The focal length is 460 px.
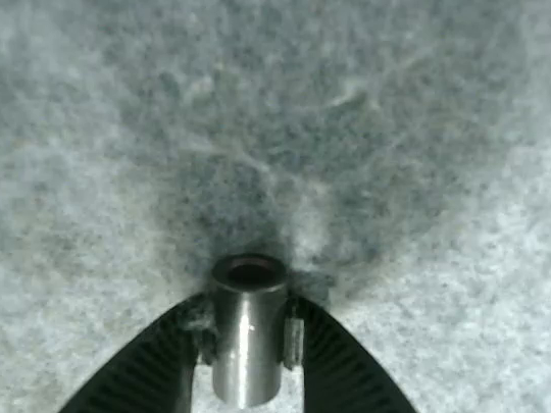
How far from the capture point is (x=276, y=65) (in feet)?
0.376

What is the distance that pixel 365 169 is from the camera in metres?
0.126

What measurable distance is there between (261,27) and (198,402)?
0.119 meters

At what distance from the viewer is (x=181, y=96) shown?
118 mm

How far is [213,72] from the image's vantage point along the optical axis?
115 mm

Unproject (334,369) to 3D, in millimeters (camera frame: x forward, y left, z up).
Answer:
(98, -13, -35)

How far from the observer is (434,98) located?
11.7 centimetres

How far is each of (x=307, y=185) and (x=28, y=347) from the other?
0.109 m

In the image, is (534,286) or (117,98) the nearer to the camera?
(117,98)

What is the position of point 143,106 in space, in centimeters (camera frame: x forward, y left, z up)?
(11.9, 3.4, 2.6)

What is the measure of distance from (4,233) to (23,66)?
0.163 feet

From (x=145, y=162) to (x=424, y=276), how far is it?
0.088 meters

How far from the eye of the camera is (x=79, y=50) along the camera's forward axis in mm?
113

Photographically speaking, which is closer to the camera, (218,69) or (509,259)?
(218,69)

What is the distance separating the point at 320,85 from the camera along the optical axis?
0.116 meters

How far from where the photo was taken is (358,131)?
0.121 m

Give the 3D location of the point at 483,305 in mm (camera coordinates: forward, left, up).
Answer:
(142, -64, -31)

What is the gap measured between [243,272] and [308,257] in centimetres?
3.2

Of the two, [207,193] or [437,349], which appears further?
[437,349]

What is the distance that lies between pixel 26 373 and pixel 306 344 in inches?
4.31

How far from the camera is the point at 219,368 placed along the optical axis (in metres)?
0.114
